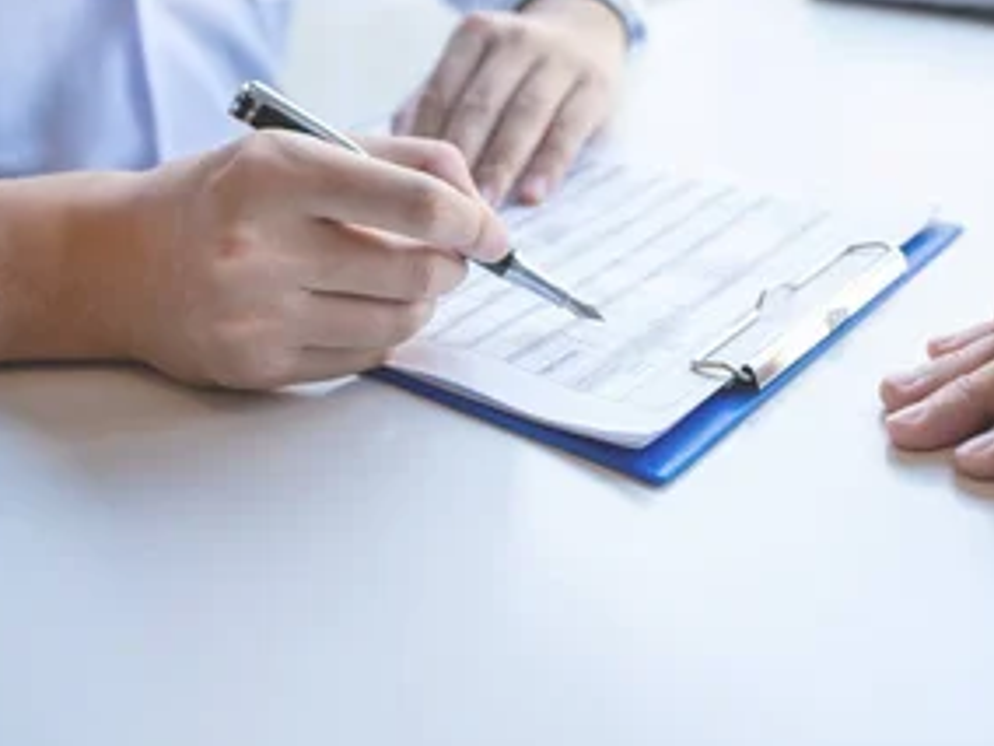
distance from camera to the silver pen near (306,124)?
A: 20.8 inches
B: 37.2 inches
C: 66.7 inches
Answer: A
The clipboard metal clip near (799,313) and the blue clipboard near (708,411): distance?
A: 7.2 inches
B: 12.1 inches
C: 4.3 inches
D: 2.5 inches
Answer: D
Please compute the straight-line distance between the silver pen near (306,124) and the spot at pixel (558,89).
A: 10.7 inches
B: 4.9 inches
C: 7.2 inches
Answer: C
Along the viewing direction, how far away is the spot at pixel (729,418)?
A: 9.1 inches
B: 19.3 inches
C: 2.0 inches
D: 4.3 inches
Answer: B
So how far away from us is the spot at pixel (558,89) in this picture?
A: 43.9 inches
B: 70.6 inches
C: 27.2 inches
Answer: C
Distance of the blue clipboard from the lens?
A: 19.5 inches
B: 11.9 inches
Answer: A
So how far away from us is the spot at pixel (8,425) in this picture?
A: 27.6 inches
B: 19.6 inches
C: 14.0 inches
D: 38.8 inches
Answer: B
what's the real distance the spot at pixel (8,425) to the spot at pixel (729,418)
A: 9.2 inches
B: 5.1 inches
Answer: A
